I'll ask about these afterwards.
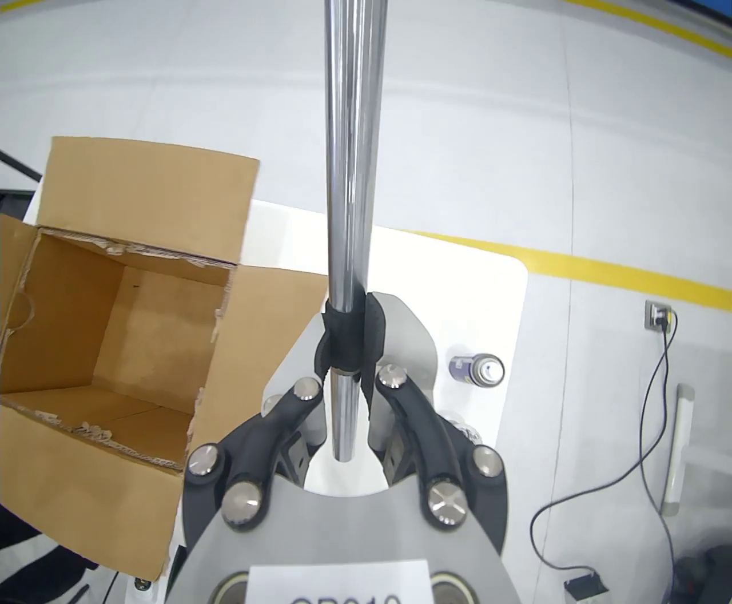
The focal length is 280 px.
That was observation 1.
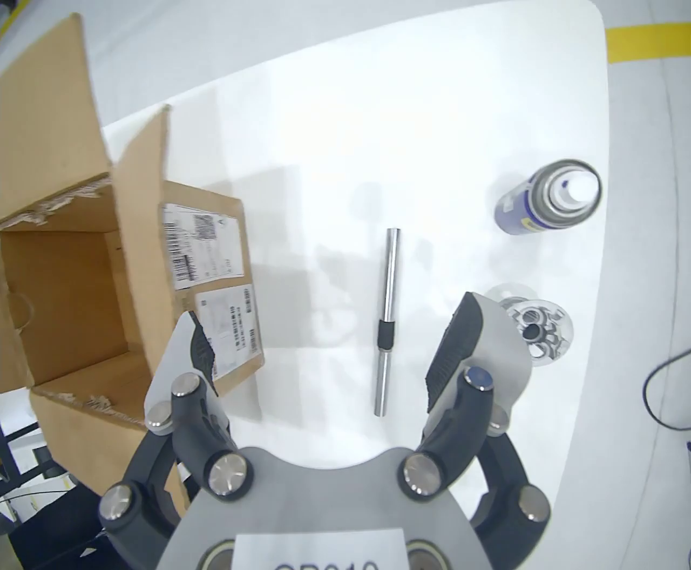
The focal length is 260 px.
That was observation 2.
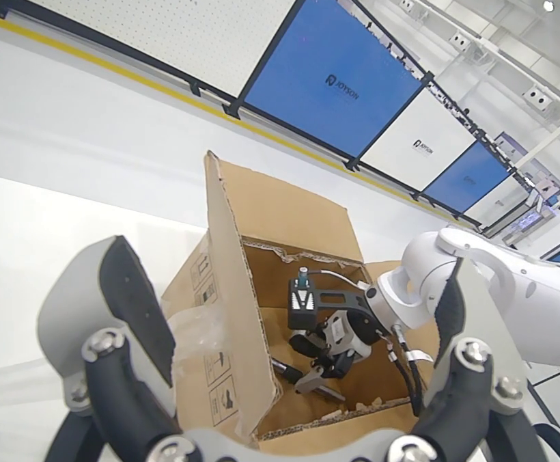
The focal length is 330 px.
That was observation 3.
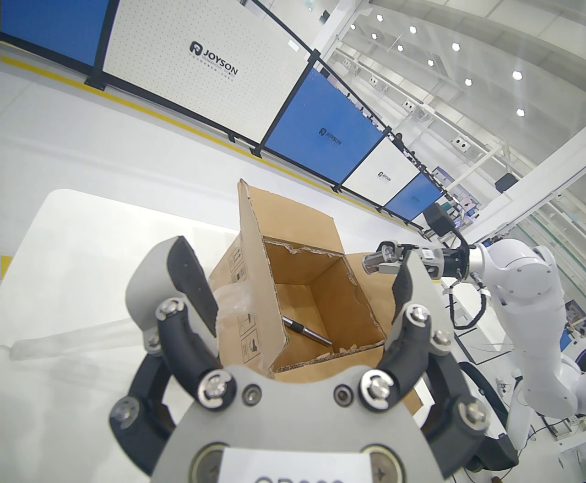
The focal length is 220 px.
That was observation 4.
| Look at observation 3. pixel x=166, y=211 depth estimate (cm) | 149 |
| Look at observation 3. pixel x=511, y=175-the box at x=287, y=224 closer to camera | box at x=287, y=224 |
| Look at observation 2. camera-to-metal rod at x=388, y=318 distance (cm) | 30 |
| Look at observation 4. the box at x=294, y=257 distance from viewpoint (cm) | 50 |
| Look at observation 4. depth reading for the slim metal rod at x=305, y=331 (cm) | 52 |
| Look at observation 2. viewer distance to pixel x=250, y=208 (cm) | 34 |
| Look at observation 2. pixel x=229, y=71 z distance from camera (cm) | 32 |
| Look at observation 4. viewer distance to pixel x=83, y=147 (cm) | 118 |
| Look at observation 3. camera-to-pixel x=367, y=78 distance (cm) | 268 |
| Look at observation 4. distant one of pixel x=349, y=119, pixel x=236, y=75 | pixel x=349, y=119 |
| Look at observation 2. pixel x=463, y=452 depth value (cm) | 6 |
